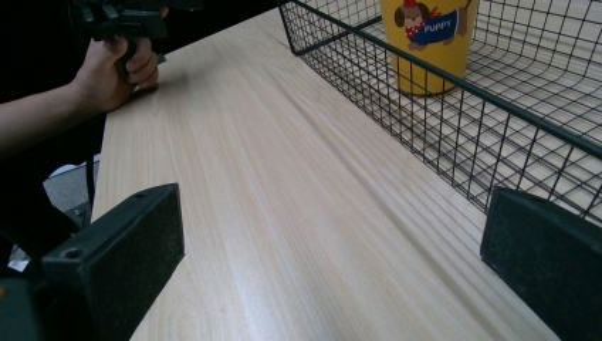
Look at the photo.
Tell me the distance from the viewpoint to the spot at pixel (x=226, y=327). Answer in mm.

172 mm

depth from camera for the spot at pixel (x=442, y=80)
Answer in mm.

253 mm

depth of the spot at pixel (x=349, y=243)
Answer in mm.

190 mm

